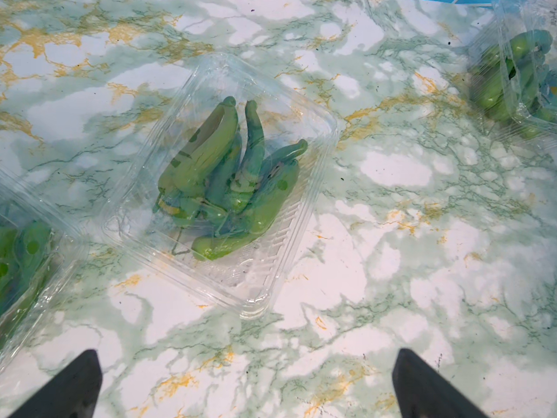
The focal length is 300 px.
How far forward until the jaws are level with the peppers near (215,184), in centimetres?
16.4
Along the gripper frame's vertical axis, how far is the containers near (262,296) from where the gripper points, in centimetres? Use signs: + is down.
10.7
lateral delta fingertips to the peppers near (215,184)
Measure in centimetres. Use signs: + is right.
-2.1
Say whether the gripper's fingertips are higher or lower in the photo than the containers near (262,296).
Lower
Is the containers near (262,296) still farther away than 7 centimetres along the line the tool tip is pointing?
Yes
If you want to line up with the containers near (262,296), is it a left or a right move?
right
